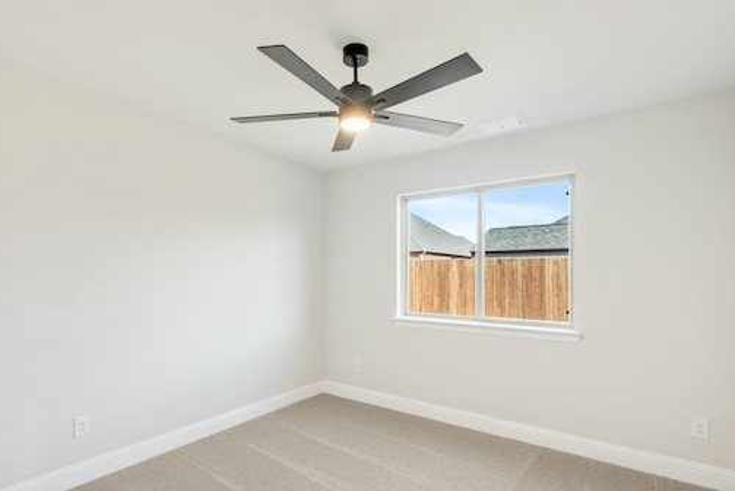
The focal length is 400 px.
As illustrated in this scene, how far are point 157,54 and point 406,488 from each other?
2.85 m

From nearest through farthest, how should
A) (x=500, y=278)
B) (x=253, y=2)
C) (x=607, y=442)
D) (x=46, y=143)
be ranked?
(x=253, y=2)
(x=46, y=143)
(x=607, y=442)
(x=500, y=278)

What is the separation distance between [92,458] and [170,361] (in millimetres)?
735

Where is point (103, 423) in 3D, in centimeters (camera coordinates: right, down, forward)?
(-174, 117, 248)

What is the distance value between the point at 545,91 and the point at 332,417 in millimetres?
3034

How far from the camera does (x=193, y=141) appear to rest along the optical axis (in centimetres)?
312

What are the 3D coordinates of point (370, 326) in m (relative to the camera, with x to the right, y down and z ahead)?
(0.02, 0.84, 4.00)

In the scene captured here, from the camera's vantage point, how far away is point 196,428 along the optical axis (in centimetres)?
298

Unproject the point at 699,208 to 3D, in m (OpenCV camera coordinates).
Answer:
(2.06, -0.22, 2.58)

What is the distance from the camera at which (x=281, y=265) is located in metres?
3.88

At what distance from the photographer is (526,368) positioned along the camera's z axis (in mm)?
3121

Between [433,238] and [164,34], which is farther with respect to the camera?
[433,238]

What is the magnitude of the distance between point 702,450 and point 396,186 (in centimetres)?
295

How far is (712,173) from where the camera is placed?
2.56 m

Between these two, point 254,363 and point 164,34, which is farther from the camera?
point 254,363

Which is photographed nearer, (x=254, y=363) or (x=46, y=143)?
(x=46, y=143)

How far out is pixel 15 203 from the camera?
2.19 metres

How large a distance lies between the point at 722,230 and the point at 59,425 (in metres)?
4.20

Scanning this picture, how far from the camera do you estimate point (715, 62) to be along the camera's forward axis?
2.23 m

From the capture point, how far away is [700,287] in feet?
8.38

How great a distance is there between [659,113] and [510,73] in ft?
3.87

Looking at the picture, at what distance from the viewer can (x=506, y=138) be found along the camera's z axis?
333 cm

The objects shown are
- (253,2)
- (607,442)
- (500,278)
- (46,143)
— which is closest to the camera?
(253,2)
